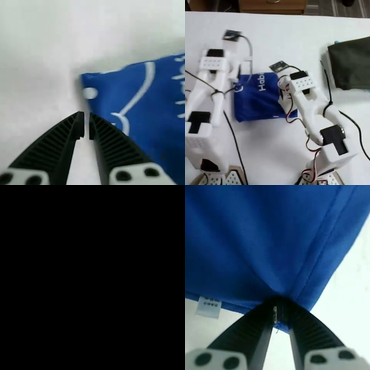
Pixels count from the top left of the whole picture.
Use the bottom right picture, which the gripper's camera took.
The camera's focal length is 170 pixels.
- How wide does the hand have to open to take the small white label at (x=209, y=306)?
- 16 mm
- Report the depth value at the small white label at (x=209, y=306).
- 131 mm
